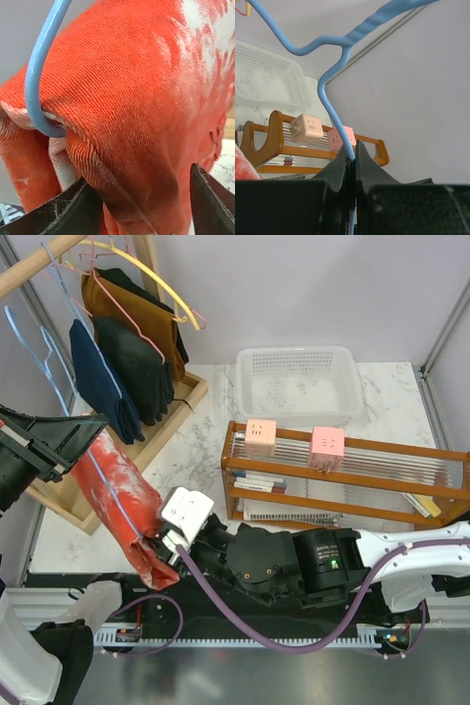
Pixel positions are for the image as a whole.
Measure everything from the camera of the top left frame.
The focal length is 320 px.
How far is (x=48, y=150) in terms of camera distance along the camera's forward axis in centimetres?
14.0

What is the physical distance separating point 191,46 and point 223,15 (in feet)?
0.132

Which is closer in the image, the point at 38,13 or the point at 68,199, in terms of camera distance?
the point at 68,199

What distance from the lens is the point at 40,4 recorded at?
0.606 metres

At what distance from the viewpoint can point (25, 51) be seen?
672 millimetres

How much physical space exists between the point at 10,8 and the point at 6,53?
9.7cm

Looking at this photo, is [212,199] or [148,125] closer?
[212,199]

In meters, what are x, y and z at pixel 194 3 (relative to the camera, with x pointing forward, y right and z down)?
(0.159, 0.038, -0.057)

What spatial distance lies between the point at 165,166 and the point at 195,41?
62mm

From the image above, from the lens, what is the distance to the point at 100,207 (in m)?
0.137

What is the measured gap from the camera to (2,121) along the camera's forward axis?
129 mm

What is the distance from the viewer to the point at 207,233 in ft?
0.340

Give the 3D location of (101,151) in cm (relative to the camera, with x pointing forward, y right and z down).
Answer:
(11.6, -0.5, 1.2)

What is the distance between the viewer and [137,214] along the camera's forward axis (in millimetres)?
135

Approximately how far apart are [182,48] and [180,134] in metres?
0.040

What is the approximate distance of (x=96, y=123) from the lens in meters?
0.116

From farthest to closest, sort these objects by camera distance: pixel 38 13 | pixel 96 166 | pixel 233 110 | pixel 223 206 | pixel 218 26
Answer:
1. pixel 233 110
2. pixel 38 13
3. pixel 218 26
4. pixel 96 166
5. pixel 223 206

